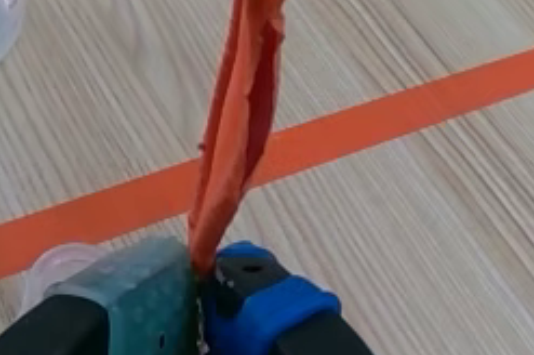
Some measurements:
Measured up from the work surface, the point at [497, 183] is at 0.0 cm.
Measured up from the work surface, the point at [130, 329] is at 15.2 cm.
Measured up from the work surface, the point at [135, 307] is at 15.3 cm.
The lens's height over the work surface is 25.0 cm.
